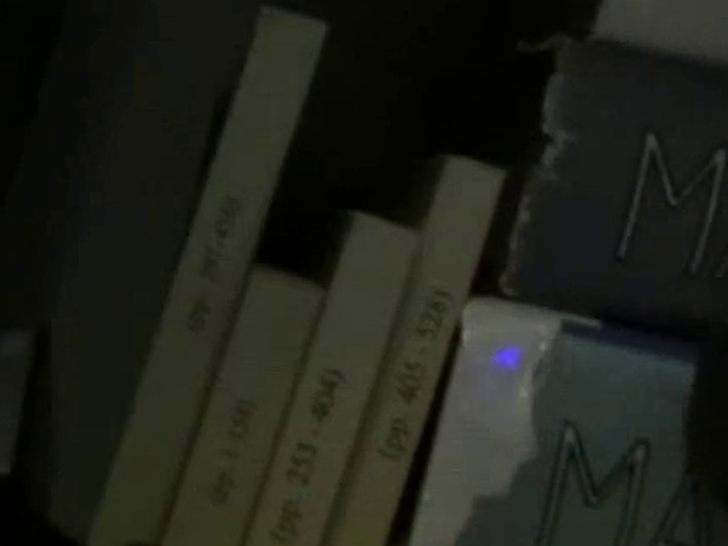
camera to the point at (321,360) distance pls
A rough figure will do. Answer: 17 centimeters
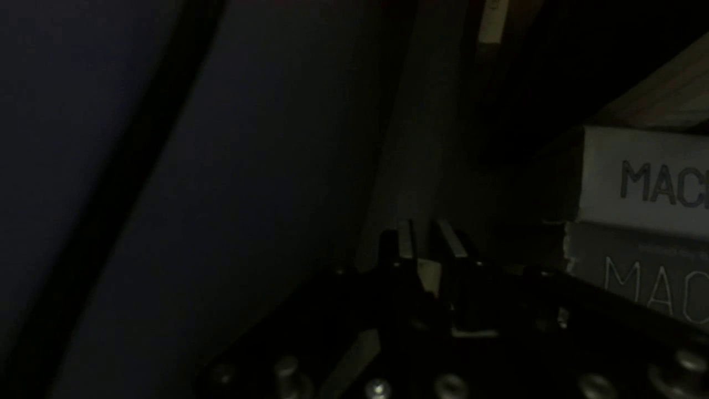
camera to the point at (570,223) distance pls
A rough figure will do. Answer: 15 centimeters
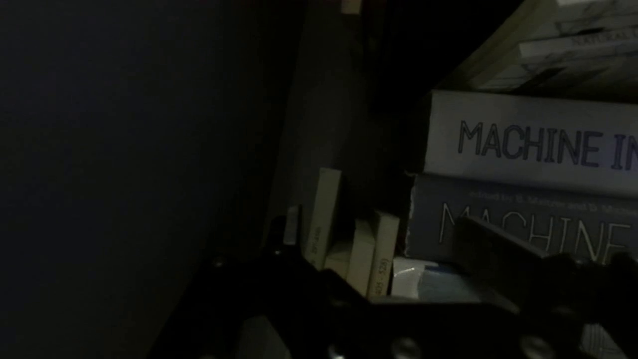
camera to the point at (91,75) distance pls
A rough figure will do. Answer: 9 centimeters
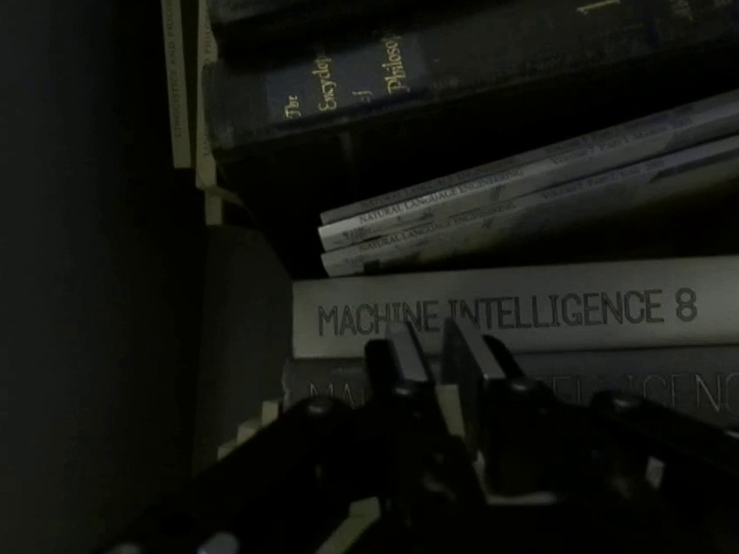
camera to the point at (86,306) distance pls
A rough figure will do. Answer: 29 centimeters
